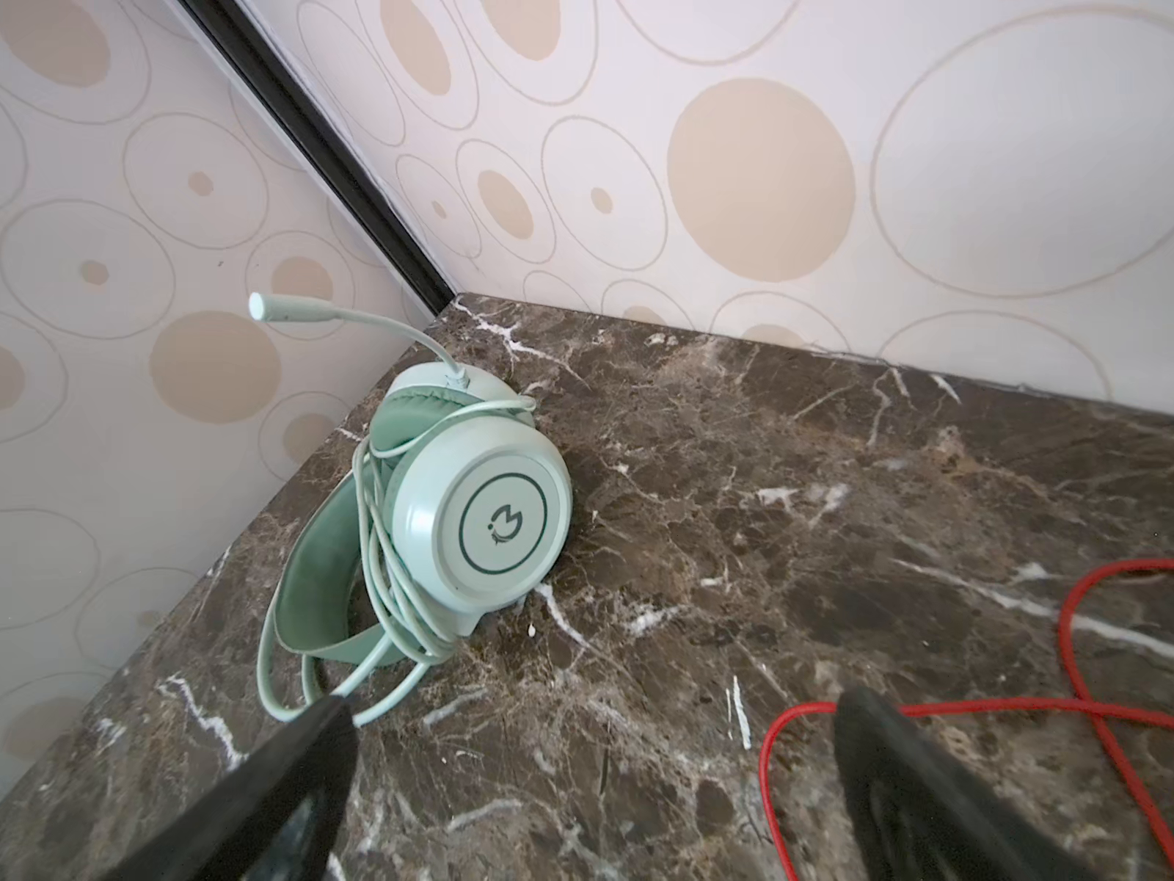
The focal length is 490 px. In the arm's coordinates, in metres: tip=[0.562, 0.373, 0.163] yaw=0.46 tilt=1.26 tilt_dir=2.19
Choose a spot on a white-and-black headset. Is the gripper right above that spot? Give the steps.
White-and-black headset: pixel (449, 506)
Where the gripper would land: (752, 821)
Offset right in the picture ≈ -0.102 m
Offset up in the picture ≈ 0.112 m
Picture right, in the arm's axes = (cos(yaw), sin(yaw)) = (cos(0.46), sin(0.46)) = (0.896, 0.444)
Picture up, in the arm's axes = (-sin(yaw), cos(yaw)) = (-0.444, 0.896)
Move = offset right * picture right + offset up * picture up = -0.102 * (0.896, 0.444) + 0.112 * (-0.444, 0.896) = (-0.141, 0.055) m
New position = tip + move = (0.562, 0.373) + (-0.141, 0.055) = (0.421, 0.428) m
Distance to move = sqrt((-0.141)^2 + 0.055^2) = 0.151 m
Lined up (within 0.02 m)? 0.151 >= 0.02, so no
